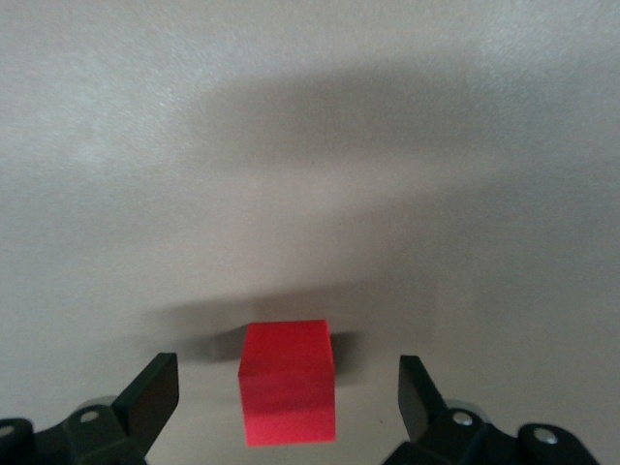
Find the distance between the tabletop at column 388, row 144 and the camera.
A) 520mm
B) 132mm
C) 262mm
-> B
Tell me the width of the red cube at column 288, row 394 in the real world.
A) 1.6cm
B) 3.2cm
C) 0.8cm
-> B
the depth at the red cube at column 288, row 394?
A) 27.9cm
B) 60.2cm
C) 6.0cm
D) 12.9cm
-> D
